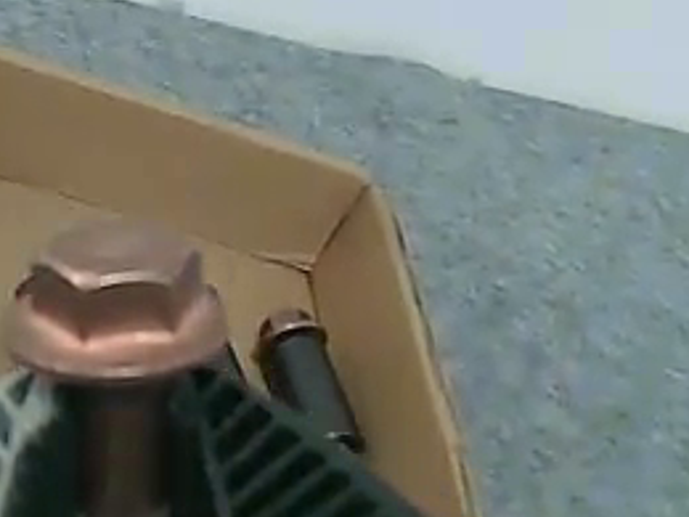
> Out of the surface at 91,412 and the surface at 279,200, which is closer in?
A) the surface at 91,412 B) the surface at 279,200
A
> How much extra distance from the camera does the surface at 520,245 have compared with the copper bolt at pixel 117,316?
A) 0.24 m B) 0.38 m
B
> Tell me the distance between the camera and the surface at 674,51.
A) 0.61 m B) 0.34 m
A
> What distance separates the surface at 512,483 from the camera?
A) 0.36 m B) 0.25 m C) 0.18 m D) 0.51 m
A
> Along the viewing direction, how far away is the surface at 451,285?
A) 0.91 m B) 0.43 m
B
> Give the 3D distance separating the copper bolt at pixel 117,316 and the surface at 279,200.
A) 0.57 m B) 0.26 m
B
